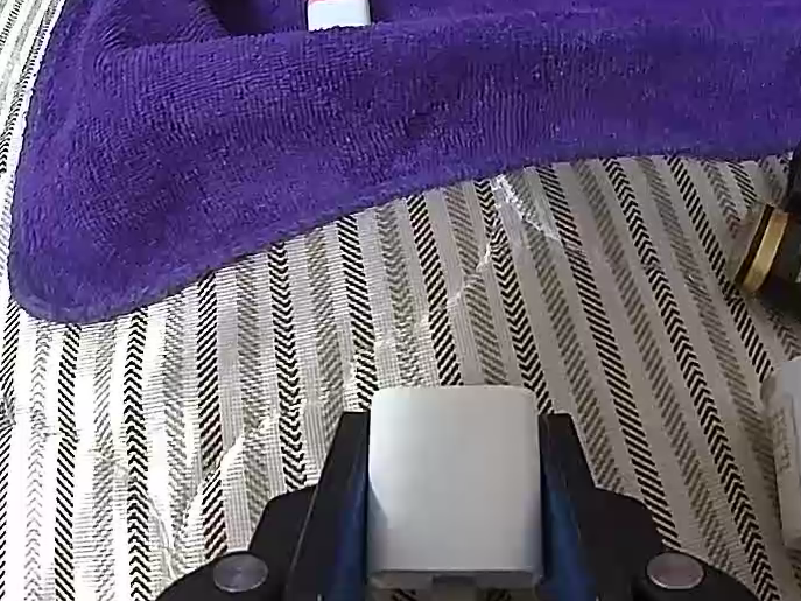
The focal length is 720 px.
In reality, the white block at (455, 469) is 2.5 cm wide.
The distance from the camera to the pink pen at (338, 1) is 17.6 cm.
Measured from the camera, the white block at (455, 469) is 10.1 cm away.
